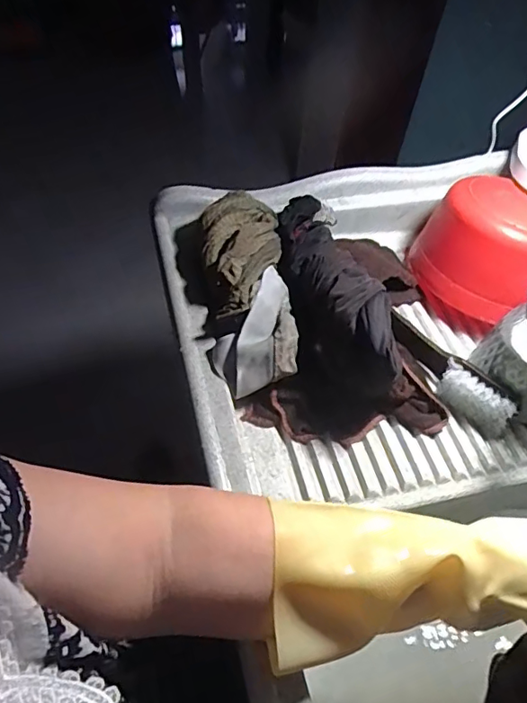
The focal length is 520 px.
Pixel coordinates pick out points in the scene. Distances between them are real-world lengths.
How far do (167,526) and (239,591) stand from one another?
2.31 inches

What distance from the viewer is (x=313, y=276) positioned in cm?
50.6

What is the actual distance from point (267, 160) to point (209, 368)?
57.62 inches

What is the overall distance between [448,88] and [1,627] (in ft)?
4.949

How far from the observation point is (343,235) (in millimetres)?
662

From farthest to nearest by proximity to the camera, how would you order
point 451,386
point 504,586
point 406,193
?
point 406,193
point 451,386
point 504,586

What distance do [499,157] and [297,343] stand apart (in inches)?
15.78

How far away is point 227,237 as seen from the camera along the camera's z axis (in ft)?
1.762

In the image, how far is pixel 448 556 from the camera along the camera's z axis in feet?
1.109

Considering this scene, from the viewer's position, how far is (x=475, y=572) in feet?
1.119

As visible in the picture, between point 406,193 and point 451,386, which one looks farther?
point 406,193

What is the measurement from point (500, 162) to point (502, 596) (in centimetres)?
53.1

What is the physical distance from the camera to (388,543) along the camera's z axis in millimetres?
339

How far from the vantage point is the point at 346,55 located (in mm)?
1364

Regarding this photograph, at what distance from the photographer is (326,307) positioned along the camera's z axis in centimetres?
46.5

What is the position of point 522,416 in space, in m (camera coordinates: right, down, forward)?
(0.255, 0.064, 0.509)

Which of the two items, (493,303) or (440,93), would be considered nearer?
(493,303)

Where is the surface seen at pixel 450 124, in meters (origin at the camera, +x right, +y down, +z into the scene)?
(0.519, -0.632, 1.442)

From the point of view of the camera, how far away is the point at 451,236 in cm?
56.1

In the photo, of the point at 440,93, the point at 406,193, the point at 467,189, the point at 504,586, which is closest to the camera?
the point at 504,586

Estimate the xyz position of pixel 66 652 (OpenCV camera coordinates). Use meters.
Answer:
(-0.094, 0.143, 0.247)

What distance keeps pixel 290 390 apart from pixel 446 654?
10.87 inches

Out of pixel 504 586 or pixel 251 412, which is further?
pixel 251 412
